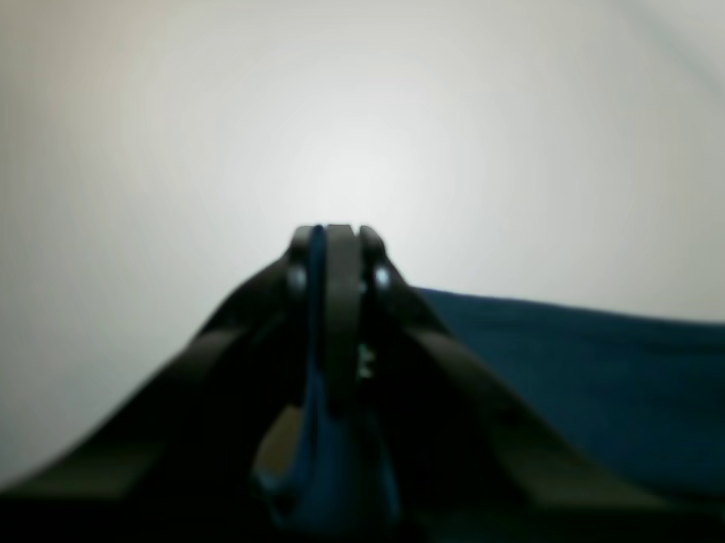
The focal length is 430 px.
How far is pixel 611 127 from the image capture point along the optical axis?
0.24 m

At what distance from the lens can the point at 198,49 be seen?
0.744 ft

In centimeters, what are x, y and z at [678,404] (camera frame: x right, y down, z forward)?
(14.4, 6.1, 20.6)

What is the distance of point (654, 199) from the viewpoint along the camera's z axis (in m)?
0.23

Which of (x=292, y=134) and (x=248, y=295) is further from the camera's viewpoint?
(x=292, y=134)

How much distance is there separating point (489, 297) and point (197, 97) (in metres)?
0.18

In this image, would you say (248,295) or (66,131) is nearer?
(248,295)

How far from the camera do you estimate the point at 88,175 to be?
0.21 metres

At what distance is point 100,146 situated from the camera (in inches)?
8.29

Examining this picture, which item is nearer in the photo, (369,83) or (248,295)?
(248,295)

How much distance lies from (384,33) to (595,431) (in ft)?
0.74

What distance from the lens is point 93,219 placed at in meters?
0.20

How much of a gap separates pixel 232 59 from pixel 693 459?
0.30 meters

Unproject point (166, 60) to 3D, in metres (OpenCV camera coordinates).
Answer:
(-0.106, -0.114, 0.224)

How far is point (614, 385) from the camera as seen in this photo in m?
0.20

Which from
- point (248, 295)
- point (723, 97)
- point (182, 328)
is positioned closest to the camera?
point (248, 295)

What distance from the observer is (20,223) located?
7.80 inches

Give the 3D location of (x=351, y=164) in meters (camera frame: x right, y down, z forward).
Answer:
(-0.006, -0.055, 0.222)

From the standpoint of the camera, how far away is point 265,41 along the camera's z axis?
231 millimetres

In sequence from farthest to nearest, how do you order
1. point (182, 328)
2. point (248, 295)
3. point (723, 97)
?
point (723, 97)
point (182, 328)
point (248, 295)

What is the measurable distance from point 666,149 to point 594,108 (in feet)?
0.14

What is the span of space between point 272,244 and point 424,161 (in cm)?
8.9

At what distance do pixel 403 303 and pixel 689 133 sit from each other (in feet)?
0.77
